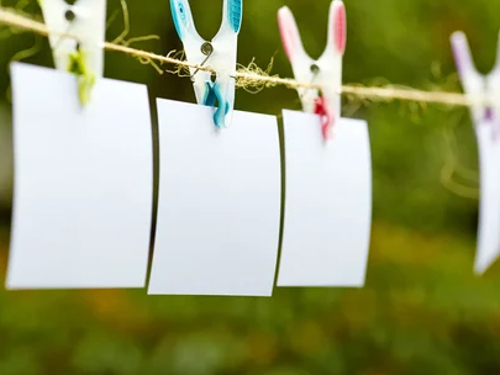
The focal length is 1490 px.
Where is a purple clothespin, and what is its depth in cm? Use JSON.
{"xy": [489, 84], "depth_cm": 92.2}
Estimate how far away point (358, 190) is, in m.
0.783
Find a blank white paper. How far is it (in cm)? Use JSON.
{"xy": [79, 181], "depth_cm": 65.3}
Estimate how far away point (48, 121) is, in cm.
64.1
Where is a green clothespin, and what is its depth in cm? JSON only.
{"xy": [77, 16], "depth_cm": 68.6}
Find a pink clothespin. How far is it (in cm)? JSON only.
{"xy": [317, 67], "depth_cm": 78.3}
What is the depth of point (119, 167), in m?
0.672
